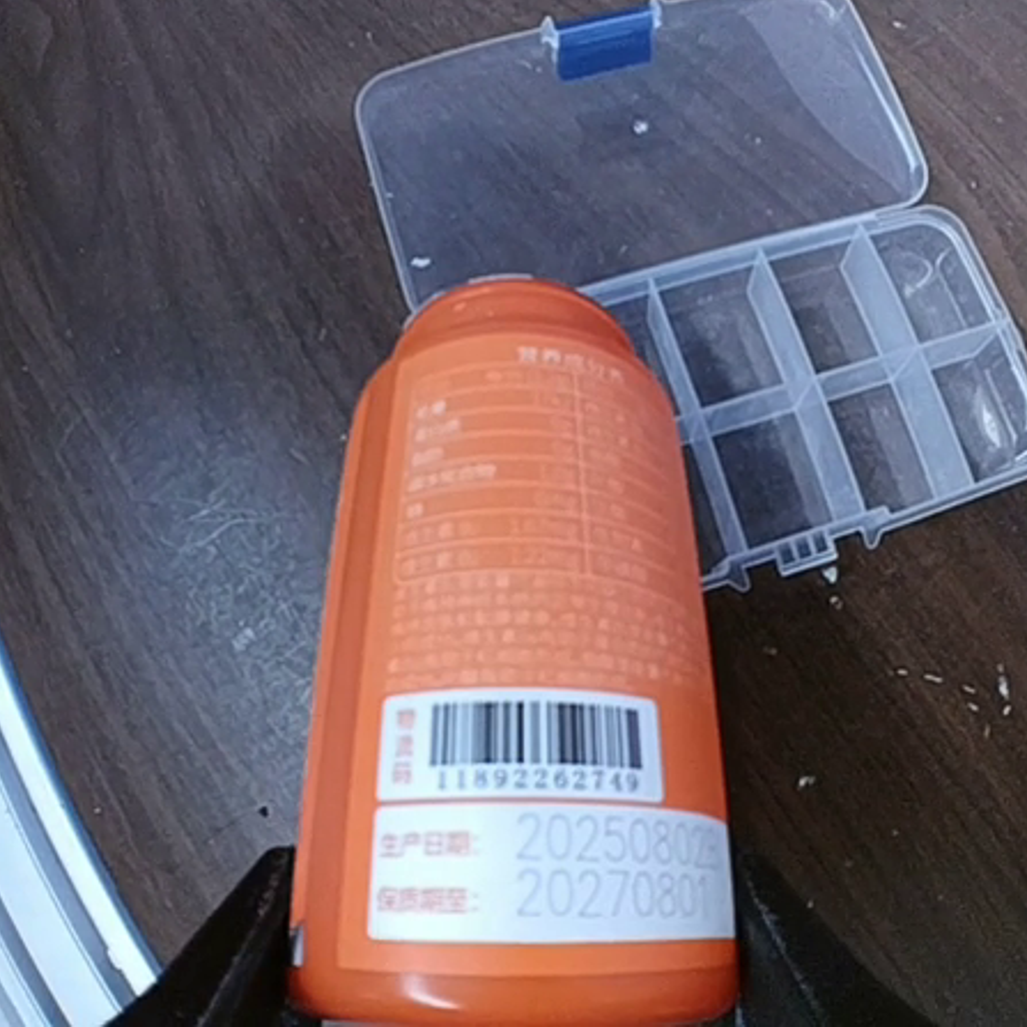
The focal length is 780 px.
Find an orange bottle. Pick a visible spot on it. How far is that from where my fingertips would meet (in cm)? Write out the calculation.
Where the fingertips would meet: at (511, 887), depth ≈ 9.2 cm
Orange bottle: at (515, 860), depth ≈ 6.3 cm
Forward = object depth - fingertip depth = 6.3 - 9.2 = -2.9 cm
Right of the fingertips ≈ 0.0 cm
Down from the fingertips ≈ -2.0 cm
Straight-line distance = √(forward² + right² + down²) = √((-2.9)² + 0.0² + (-2.0)²) = 3.5 cm
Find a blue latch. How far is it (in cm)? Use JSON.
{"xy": [612, 40], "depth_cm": 17.4}
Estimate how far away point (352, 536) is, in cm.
9.4
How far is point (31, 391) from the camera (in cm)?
20.1
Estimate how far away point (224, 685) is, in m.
0.170
